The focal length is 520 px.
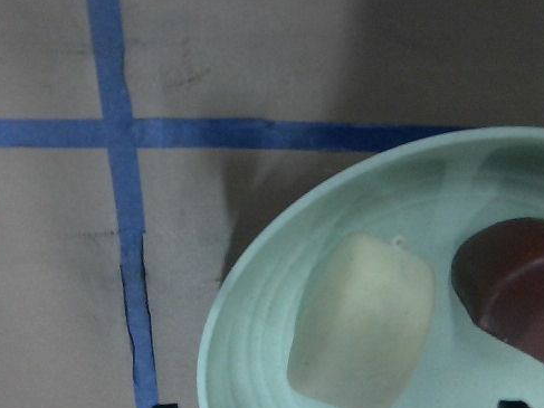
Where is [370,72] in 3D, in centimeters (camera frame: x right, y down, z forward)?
(3.2, -4.3, 16.8)

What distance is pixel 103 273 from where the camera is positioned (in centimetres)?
20.1

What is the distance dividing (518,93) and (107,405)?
20.7cm

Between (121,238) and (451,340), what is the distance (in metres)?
0.136

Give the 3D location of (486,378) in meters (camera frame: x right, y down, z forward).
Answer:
(0.091, 0.074, 0.211)

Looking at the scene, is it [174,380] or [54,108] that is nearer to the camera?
[54,108]

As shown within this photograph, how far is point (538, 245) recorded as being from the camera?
15.8 centimetres

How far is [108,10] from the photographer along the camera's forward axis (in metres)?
0.165

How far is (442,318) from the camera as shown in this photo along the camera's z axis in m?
0.201

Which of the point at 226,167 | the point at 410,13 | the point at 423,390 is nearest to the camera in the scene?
the point at 410,13

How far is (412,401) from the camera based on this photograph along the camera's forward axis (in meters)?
0.217

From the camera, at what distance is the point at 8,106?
0.177m

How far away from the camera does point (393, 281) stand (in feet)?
0.536

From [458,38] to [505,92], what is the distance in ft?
0.080

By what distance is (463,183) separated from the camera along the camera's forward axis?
0.578ft

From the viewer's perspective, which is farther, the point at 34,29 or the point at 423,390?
the point at 423,390

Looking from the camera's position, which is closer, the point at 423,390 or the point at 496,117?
the point at 496,117

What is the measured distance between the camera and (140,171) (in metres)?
0.185

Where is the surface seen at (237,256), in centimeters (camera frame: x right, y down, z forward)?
(-1.3, 2.0, 19.6)

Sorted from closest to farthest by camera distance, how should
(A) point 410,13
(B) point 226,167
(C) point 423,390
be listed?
1. (A) point 410,13
2. (B) point 226,167
3. (C) point 423,390

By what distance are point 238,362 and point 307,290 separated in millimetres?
40

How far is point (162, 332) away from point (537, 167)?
0.154m

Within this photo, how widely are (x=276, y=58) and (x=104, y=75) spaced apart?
56 mm
